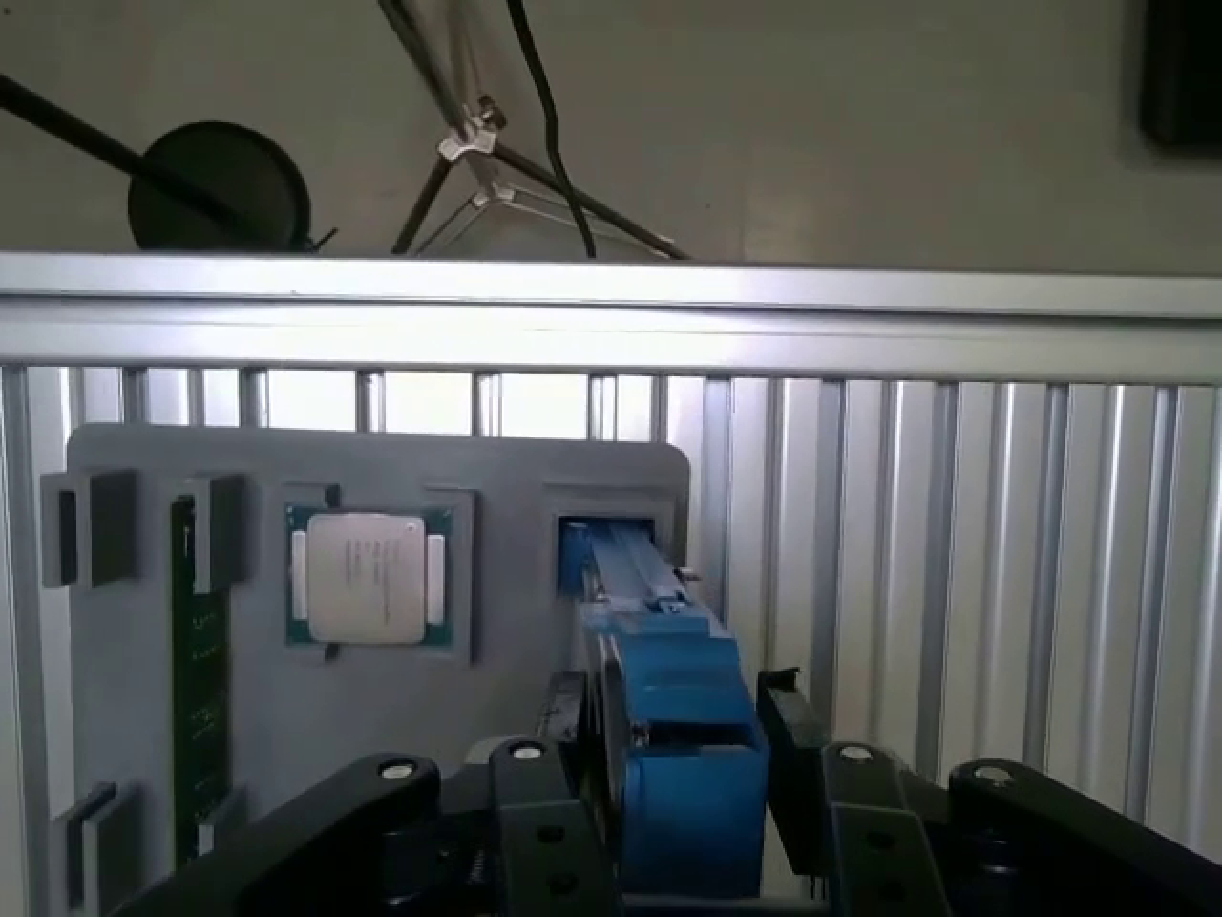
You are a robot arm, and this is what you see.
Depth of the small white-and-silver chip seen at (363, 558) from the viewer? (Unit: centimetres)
23.8 centimetres from the camera.
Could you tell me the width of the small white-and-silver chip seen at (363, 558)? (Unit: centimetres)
About 4.3 centimetres, judging by the image.
